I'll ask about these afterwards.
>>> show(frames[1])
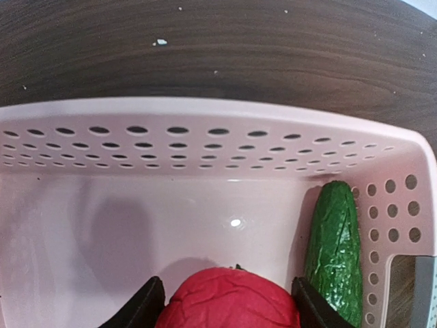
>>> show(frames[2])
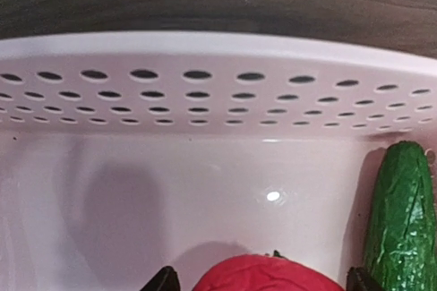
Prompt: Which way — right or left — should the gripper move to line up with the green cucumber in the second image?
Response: right

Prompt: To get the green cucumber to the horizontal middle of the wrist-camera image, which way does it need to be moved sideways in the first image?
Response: left

